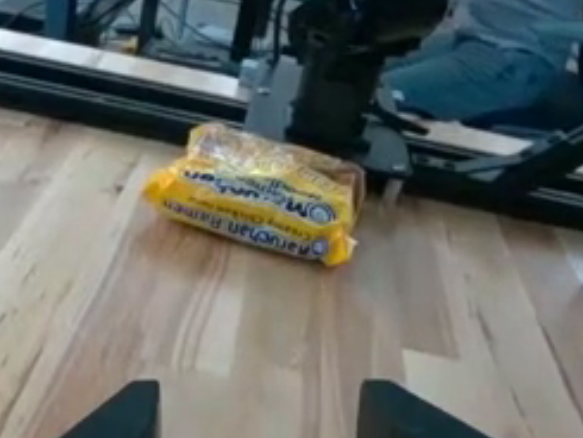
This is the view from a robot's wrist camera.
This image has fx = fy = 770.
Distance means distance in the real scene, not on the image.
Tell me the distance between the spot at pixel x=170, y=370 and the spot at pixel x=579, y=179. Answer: Around 41cm.
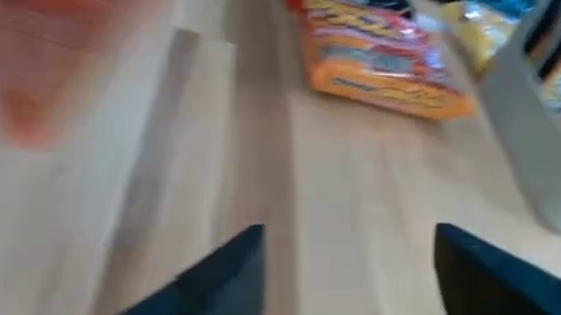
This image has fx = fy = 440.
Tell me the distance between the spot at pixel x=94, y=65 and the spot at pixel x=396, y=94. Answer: Around 20cm.
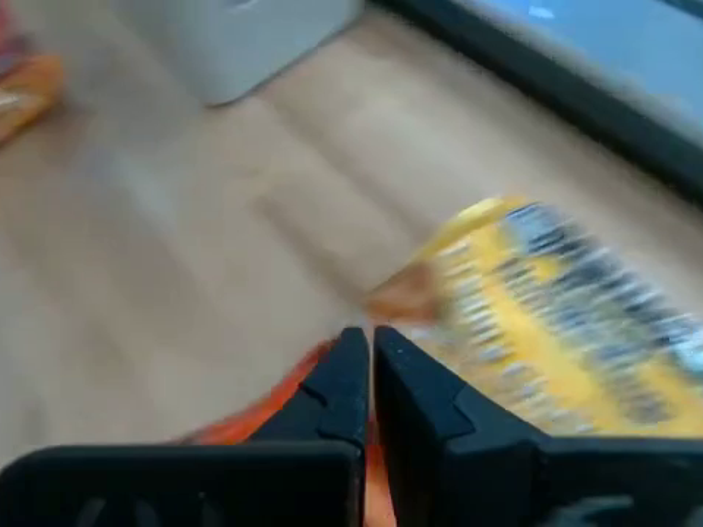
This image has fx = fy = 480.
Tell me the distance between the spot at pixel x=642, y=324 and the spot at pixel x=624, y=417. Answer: Around 3cm.
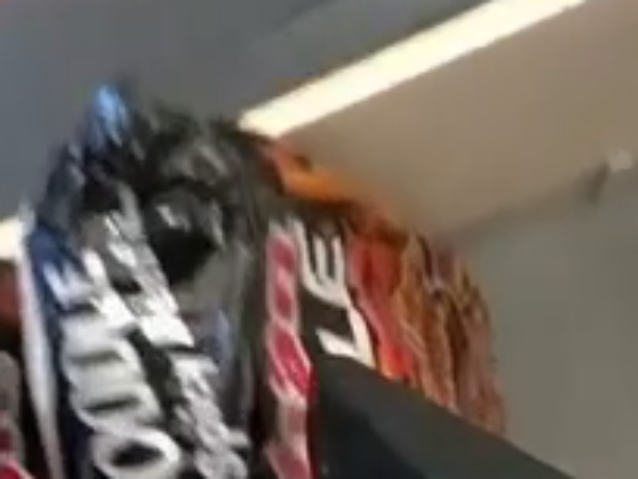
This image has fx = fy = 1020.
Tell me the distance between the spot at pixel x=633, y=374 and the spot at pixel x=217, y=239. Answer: Around 12cm.
